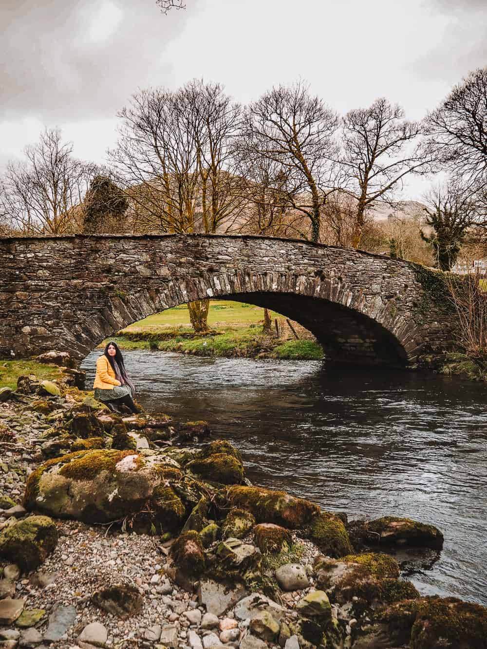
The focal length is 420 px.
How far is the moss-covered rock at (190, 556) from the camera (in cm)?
326.8
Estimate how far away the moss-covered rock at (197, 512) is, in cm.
379.1
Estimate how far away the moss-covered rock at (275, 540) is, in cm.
361.5
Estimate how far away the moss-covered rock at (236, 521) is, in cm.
380.7
